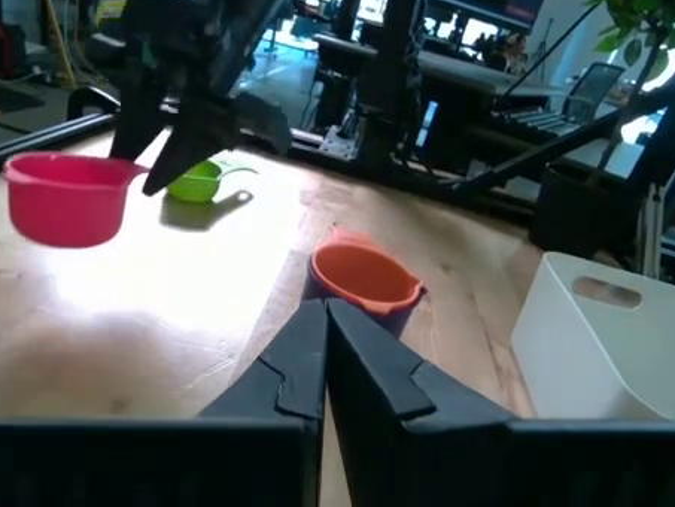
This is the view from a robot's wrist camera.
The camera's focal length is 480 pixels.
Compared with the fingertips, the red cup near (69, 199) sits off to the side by 13.8 cm to the left.
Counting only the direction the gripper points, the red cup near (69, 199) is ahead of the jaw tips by 18.6 cm.
